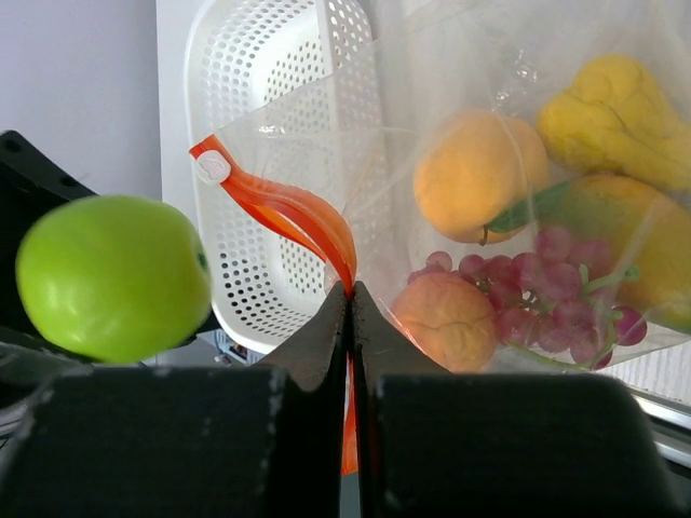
Q1. Give me the direct distance from the surface at (565,128) to the surface at (48,356).
A1. 10.9 inches

Q2. How far is the surface at (590,336) from where the picture was taken?
A2. 8.5 inches

Q3. Which is nearer in depth, the surface at (34,107) or the surface at (138,92)?
A3. the surface at (34,107)

Q4. What's the distance from my viewpoint to the surface at (106,350)?
A4. 7.1 inches

Q5. Camera-wise, the surface at (393,109) or the surface at (48,356), which is closer?
A5. the surface at (48,356)

Q6. What distance is the surface at (565,128) from the camera at?
A6. 9.1 inches

